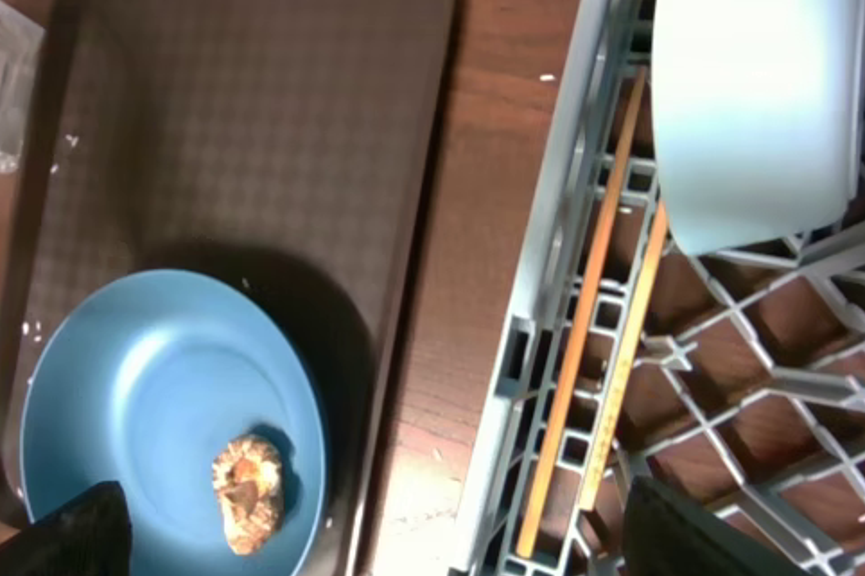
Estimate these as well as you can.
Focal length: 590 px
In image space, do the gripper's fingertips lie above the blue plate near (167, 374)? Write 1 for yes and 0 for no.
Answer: 0
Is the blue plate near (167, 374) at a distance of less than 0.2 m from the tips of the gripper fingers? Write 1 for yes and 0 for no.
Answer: 0
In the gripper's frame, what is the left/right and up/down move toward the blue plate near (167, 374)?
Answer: left 0.136 m, down 0.114 m
